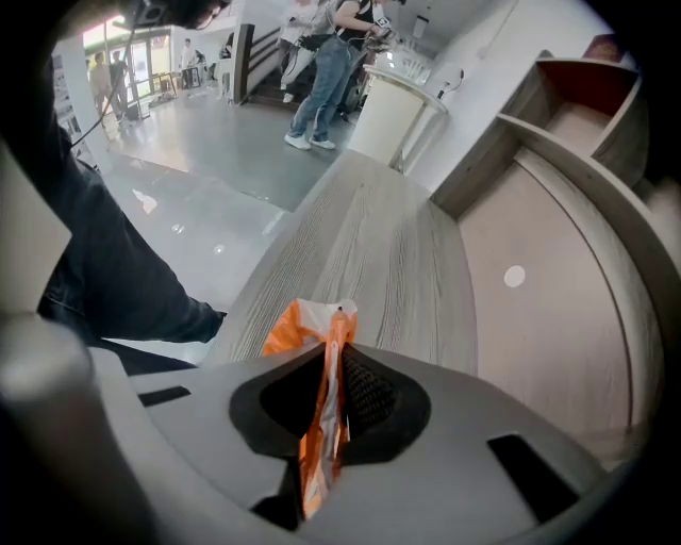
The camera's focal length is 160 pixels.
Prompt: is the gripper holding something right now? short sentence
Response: Yes, there's a crinkled orange and white item between its jaws.

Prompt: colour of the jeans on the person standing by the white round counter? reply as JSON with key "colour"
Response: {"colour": "blue"}

Prompt: I need to know: is the spot at (472,202) over 20 centimetres from the camera? Return a boolean.
Response: True

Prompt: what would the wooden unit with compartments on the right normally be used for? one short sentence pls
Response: It's normally used for storing or displaying things.

